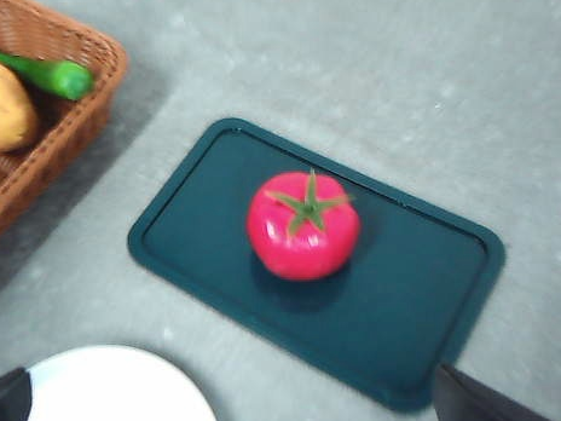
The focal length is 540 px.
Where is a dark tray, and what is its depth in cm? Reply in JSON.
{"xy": [428, 292], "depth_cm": 40.9}
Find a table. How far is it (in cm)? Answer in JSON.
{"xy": [513, 109], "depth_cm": 47.6}
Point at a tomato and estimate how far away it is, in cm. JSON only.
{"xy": [304, 225], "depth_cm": 36.9}
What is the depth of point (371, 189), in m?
0.448
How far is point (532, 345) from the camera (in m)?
0.391
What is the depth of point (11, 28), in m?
0.508
